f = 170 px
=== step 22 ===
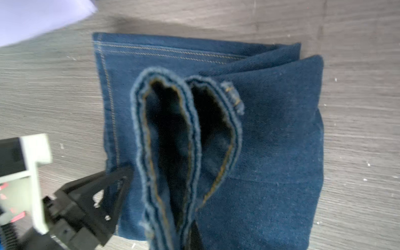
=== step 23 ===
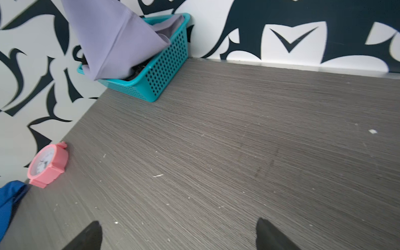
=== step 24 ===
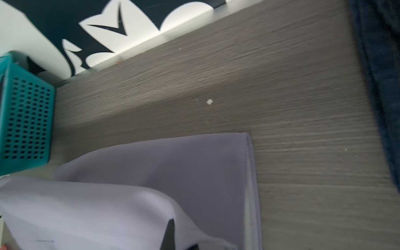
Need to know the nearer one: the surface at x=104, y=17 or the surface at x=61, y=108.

the surface at x=104, y=17

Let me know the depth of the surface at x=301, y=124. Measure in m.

approximately 0.184 metres

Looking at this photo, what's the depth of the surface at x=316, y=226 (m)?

approximately 0.165 metres

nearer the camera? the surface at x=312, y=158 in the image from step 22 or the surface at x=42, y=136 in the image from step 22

the surface at x=42, y=136 in the image from step 22

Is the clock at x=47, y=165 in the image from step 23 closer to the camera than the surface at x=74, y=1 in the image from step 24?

no

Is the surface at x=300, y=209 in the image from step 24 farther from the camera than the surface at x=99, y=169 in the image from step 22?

no

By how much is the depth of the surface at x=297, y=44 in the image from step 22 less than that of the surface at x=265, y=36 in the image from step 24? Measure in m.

0.032 metres

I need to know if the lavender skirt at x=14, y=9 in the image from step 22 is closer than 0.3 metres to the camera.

yes

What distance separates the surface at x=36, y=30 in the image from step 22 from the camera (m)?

approximately 0.168 metres

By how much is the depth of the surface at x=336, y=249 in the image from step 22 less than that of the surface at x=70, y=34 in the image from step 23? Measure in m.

0.343 metres

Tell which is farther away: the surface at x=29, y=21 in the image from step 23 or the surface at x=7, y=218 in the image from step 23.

the surface at x=29, y=21 in the image from step 23

